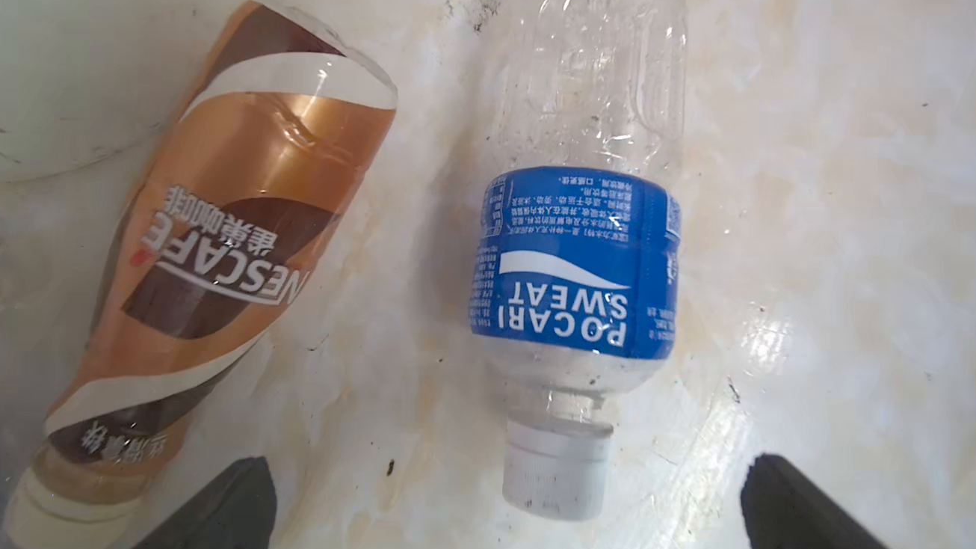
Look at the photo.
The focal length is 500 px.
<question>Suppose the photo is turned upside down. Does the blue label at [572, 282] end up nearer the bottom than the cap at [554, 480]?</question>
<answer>yes</answer>
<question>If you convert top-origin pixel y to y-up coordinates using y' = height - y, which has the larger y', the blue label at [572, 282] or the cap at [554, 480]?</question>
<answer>the blue label</answer>
